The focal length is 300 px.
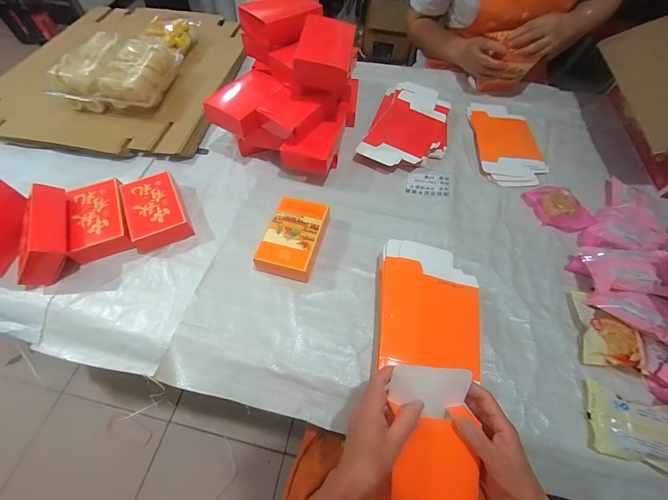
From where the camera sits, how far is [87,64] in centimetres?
72.2

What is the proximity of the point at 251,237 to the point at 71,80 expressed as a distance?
22.97 inches

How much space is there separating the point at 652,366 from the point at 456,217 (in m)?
0.394

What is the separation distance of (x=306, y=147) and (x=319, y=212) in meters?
0.142

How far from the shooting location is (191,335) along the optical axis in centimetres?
49.9

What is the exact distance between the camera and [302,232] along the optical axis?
554mm

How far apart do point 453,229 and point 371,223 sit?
0.170 metres

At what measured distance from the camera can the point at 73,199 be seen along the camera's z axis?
0.578 meters

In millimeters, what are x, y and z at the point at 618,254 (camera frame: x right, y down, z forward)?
(512, 9, 534)

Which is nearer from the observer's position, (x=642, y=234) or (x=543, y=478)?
(x=543, y=478)

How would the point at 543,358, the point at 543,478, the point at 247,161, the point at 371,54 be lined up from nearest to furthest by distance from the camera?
1. the point at 543,478
2. the point at 543,358
3. the point at 247,161
4. the point at 371,54

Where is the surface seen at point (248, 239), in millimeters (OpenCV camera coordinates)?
(-174, -21, 601)

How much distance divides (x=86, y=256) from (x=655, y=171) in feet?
4.179

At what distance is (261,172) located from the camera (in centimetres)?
70.4

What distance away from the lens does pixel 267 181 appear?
0.689m

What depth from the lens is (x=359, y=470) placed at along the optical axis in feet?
0.996

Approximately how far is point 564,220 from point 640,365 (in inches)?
11.47

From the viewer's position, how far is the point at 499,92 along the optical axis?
36.37 inches

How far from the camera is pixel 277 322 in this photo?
0.513 metres

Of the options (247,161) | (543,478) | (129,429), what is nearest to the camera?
(543,478)

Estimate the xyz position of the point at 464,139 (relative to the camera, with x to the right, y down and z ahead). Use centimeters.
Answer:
(34.2, -28.8, 77.6)

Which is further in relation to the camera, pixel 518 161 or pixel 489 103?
pixel 489 103

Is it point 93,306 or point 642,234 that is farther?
point 642,234
